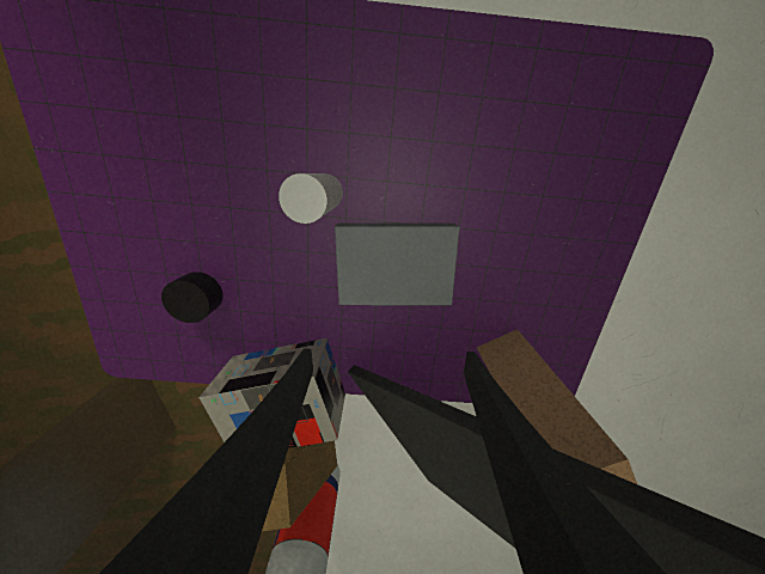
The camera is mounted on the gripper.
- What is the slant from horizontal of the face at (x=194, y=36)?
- 0 deg
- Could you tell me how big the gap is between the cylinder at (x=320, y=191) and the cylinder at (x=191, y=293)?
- 10.3 cm
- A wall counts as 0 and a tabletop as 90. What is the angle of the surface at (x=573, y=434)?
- 0 deg
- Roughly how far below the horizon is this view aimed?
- 69 deg
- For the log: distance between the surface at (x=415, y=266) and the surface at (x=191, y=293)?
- 16.8 cm
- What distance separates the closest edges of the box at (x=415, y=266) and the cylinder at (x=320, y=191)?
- 1.1 cm
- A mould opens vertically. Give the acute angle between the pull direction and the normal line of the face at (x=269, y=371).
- 90 deg
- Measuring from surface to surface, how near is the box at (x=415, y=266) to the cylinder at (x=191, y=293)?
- 9.8 cm
